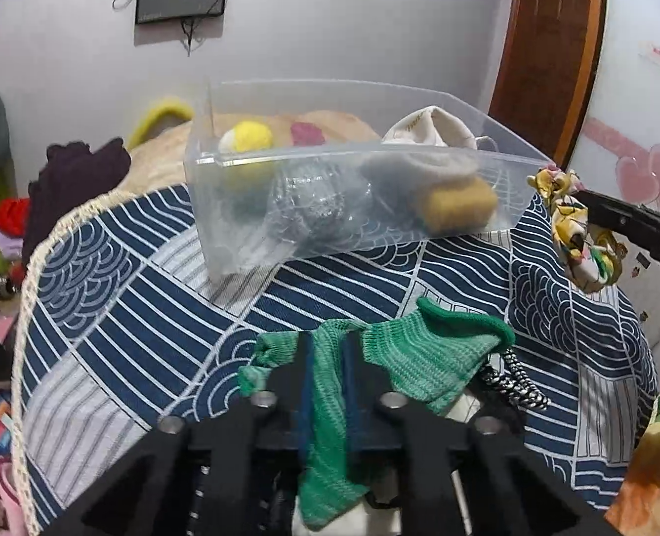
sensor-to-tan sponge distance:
18.7 cm.
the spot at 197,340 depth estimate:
13.9 cm.
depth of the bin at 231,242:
14.9 cm.
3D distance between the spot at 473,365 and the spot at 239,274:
13.1 cm.
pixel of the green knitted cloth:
409,356
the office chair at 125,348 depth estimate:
Can't see any office chair.
